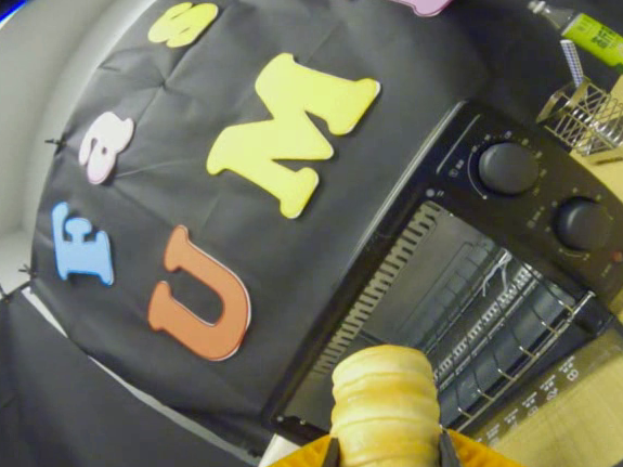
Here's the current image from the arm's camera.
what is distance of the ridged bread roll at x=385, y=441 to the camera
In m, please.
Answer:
0.105
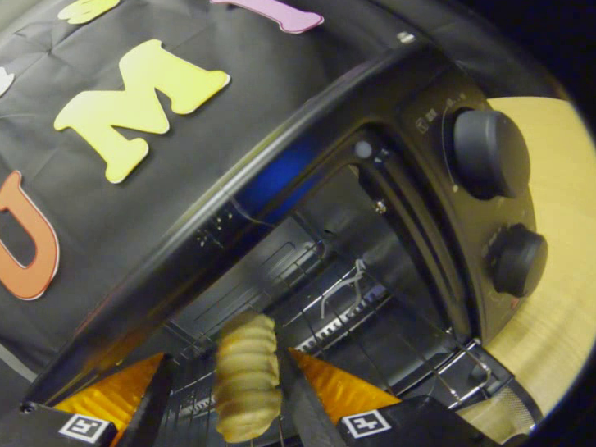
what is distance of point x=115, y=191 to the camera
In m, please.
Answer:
0.431
